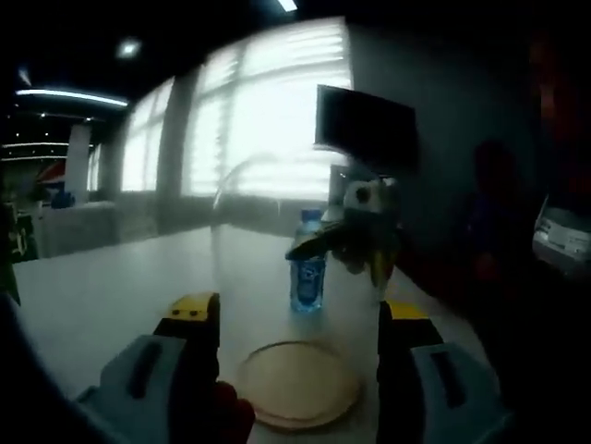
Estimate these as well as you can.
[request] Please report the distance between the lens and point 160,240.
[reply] 0.81 m
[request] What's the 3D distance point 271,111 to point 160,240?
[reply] 1.25 m
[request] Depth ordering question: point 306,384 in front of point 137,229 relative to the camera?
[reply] yes
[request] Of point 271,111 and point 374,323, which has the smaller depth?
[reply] point 374,323
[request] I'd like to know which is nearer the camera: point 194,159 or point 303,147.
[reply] point 303,147
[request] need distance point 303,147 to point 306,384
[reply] 1.39 m
